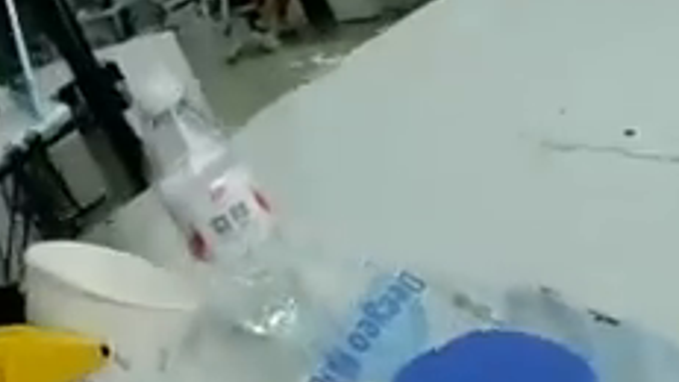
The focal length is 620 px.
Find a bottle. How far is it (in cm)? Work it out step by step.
Location: (213, 201)
Opposite edges: (181, 225), (256, 186)
Size in the image = sqrt((256 - 181)^2 + (225 - 186)^2) = 85 px
Physical size: about 5.1 cm
Distance from the camera = focal length * physical size / size in the image = 620 * 5.1 / 85 = 37.2 cm
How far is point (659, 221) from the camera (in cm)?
34.8
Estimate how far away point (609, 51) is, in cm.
59.4
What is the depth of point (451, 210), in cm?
44.8
